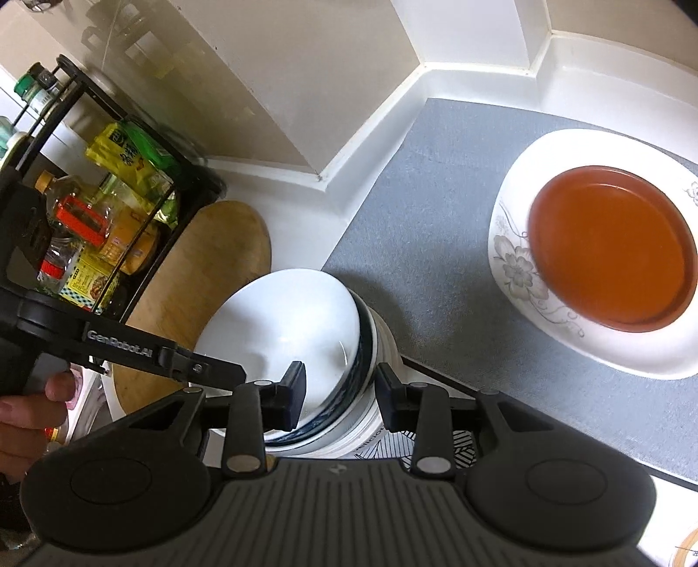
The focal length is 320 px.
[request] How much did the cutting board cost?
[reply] Can't tell from the photo.
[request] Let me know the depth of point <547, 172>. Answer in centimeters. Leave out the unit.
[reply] 23
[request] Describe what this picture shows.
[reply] A black gripper is over a kitchen counter with a stack of white dishes, a wooden board and a rack of bottles on the left, and an orange-brown plate on a flowered white plate on a grey mat on the right.
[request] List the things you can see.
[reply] Grippers, hand, stacked dishes, wooden board, rack, bottles, packets, grey mat, white plate, orange-brown plate
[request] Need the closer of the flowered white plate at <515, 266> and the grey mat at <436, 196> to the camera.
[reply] flowered white plate
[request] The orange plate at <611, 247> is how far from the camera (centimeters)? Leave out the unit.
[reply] 18
